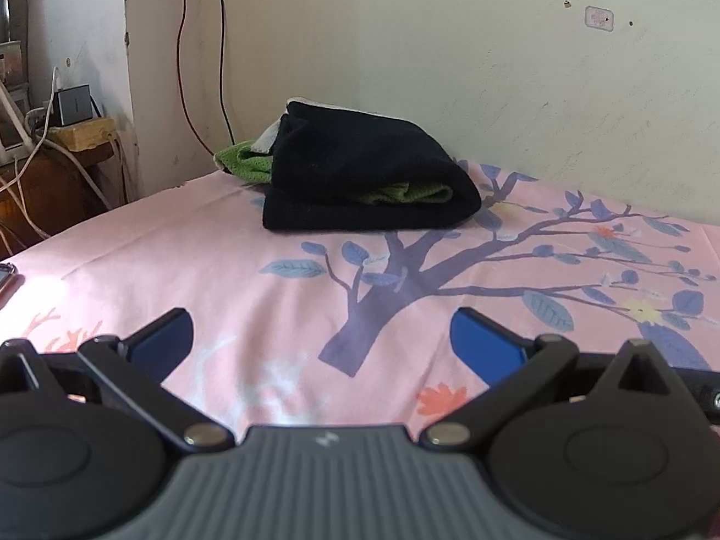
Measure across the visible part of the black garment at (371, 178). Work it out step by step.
Real span ≈ 17.4 cm
Edge pixels: (273, 164), (479, 195)
Span in pixels = √((479 − 273)² + (195 − 164)²) = 208 px
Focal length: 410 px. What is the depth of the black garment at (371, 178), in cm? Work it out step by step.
Distance = focal length × real span ÷ span in pixels = 410 × 17.4 ÷ 208 = 34.3 cm
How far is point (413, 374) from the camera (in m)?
0.190
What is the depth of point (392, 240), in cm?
32.3
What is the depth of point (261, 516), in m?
0.044
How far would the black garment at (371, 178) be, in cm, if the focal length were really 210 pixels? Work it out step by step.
Distance = focal length × real span ÷ span in pixels = 210 × 17.4 ÷ 208 = 17.6 cm
